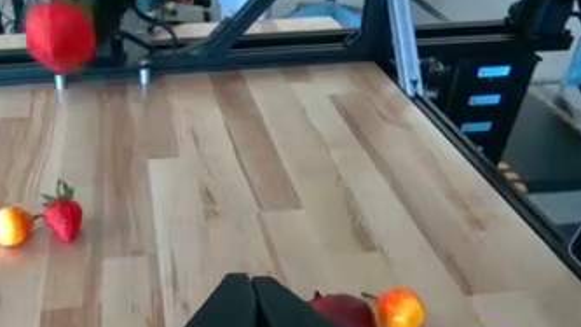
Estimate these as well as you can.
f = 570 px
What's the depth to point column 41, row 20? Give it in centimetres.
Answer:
That's 24.3 cm.
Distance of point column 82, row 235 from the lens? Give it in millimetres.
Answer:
I'd estimate 452 mm.
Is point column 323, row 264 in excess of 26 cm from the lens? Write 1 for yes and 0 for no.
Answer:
1
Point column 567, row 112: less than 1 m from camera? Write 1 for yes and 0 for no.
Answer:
0
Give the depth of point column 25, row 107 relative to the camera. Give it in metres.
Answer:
Somewhere near 0.635 m.
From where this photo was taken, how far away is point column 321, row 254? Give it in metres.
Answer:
0.461 m or so.
